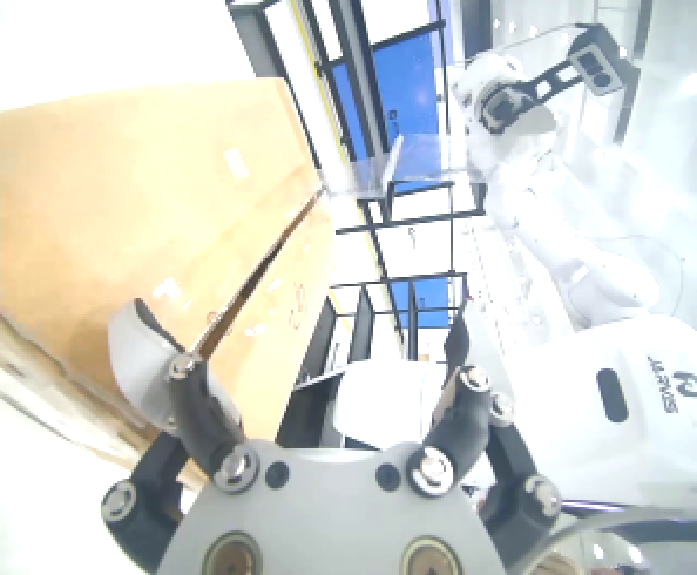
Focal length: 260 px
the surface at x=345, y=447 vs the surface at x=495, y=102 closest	the surface at x=495, y=102
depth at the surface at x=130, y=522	2.2 in
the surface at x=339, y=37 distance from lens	24.5 in
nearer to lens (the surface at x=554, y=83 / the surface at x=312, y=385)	the surface at x=554, y=83
